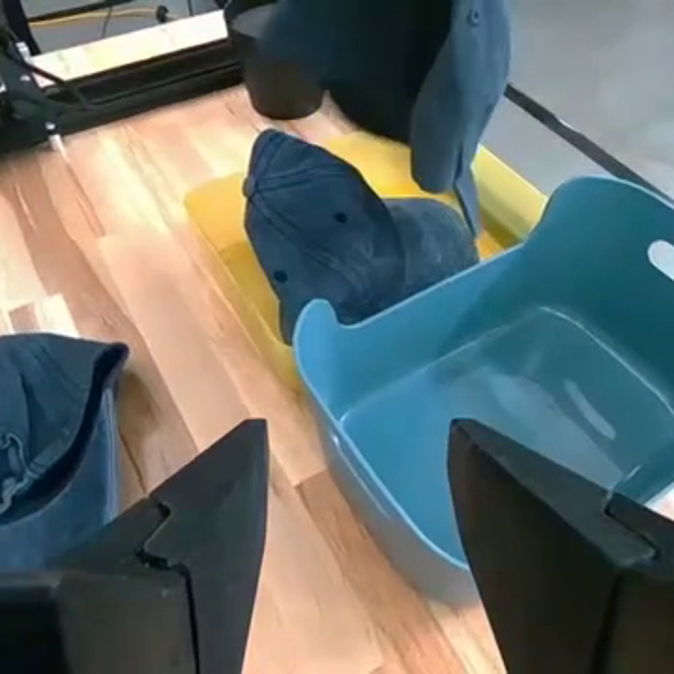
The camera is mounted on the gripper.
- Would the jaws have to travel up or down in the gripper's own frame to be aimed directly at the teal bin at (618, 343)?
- down
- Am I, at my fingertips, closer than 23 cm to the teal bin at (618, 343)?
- no
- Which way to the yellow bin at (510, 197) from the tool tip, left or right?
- right
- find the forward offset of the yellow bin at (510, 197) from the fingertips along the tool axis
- 41.9 cm
